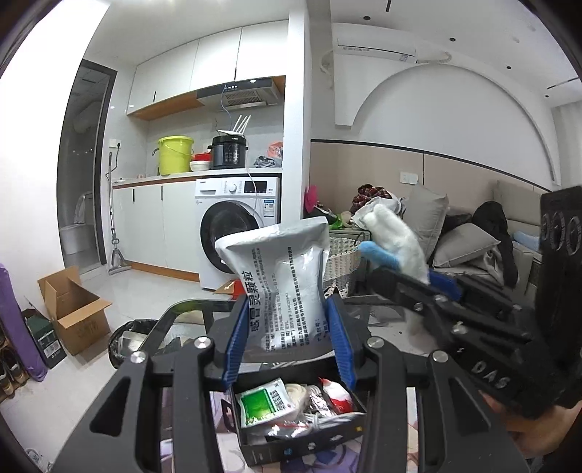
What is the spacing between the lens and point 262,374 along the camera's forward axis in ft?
0.877

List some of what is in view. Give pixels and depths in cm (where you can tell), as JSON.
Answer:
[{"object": "green-and-white sachet", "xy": [263, 404], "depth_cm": 21.8}, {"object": "glass-topped desk", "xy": [188, 313]}, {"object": "white wicker basket", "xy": [342, 260], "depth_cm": 120.3}, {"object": "black pressure cooker", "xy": [228, 151], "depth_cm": 147.3}, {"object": "open black box", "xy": [302, 442]}, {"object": "white washing machine", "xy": [238, 226], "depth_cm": 146.4}]

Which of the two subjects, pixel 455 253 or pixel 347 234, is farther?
pixel 347 234

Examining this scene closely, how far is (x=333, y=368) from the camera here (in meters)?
0.301

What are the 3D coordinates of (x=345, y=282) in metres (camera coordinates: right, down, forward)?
(0.321, 0.235, 1.253)

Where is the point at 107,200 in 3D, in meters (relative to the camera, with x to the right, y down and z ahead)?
(-1.841, -0.417, 1.680)

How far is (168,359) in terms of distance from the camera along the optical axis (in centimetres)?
6.6

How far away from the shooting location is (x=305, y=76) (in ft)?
4.091

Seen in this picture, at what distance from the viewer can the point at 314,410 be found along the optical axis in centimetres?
23.6

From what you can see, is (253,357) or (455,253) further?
(455,253)

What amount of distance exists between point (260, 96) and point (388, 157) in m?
1.238

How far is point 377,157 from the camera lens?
174.1 centimetres

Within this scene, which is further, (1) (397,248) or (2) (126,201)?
(2) (126,201)

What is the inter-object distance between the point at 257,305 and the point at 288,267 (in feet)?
0.090

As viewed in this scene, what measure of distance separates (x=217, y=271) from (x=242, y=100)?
151.3 centimetres

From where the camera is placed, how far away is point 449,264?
1139 mm

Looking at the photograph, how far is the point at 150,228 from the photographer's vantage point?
1.722m

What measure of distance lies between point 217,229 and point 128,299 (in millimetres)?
899
